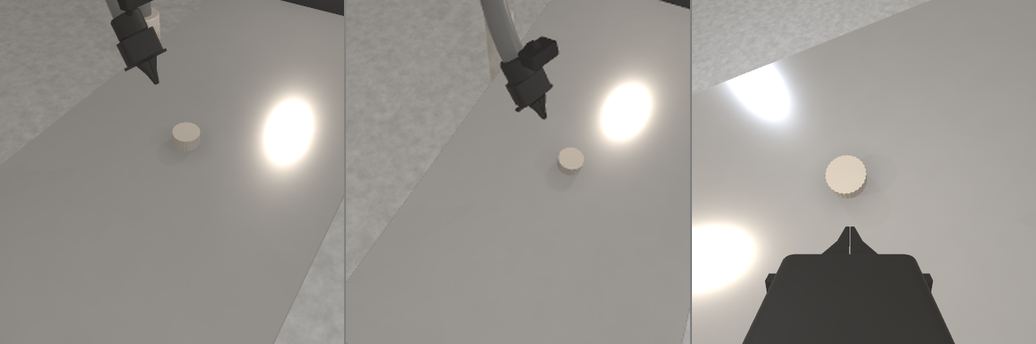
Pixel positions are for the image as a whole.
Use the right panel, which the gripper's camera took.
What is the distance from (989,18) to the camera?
396 mm

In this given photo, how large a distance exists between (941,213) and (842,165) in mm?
154

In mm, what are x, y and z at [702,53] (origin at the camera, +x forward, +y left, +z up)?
(1607, 1511, 1103)

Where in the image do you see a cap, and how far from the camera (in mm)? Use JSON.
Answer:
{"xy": [846, 176], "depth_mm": 254}

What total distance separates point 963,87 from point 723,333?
1.681ft

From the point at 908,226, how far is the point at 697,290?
302 mm

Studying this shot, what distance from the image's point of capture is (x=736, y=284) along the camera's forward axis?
0.774ft

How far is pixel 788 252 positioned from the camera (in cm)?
24.8

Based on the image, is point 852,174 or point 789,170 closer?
point 852,174

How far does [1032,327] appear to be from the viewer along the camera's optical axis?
21.2 centimetres

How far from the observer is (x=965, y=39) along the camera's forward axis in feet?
1.238

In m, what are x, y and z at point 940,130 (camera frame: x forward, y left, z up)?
(0.306, -0.126, 0.068)

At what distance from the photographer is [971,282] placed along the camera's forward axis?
229mm

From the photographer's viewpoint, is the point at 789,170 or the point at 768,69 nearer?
the point at 789,170

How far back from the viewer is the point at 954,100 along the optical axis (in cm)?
32.6

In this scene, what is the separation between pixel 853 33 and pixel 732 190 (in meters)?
0.409

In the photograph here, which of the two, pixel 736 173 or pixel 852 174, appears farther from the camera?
pixel 736 173

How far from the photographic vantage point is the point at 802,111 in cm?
33.4
